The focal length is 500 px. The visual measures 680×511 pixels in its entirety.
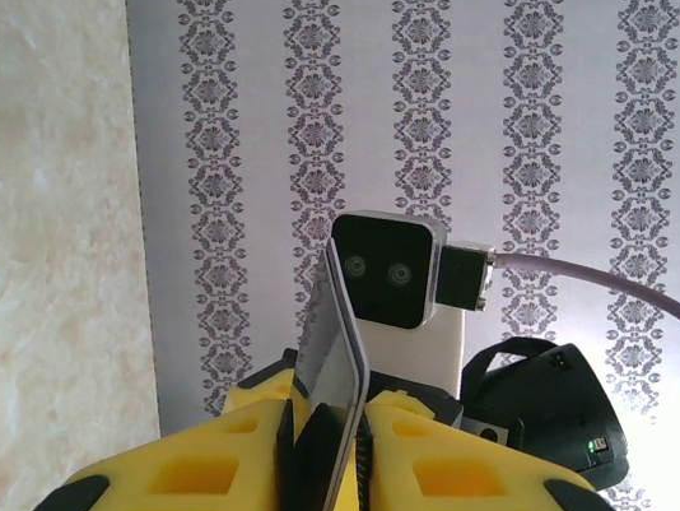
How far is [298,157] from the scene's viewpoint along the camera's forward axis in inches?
25.34

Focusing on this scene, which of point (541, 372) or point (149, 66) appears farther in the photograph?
point (149, 66)

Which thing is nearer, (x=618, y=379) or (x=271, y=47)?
(x=271, y=47)

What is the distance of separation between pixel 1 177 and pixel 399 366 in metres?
0.32

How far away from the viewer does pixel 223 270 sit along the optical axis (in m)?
0.67

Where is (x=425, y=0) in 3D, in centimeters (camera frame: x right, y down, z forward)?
(10.6, -31.4, 61.0)

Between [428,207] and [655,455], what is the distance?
1.512ft

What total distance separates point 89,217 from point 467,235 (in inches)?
17.52

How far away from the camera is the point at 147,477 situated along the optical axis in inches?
2.55

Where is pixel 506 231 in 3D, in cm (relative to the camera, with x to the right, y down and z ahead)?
(21.3, -3.1, 65.1)

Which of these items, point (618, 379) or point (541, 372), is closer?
point (541, 372)

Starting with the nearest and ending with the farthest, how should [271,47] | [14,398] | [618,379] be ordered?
1. [14,398]
2. [271,47]
3. [618,379]

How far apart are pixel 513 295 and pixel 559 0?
1.208 ft

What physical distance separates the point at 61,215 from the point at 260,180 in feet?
0.90

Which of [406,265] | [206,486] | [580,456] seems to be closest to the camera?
[206,486]

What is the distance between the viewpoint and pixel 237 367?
27.04 inches

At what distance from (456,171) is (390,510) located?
0.61 meters

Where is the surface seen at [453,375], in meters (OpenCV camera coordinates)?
(0.046, 0.048, 0.205)

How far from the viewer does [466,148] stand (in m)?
0.64

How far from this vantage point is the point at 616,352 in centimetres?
67.4

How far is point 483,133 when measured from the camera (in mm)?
633

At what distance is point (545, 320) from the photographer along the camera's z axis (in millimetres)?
670

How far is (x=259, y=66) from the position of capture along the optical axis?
628mm
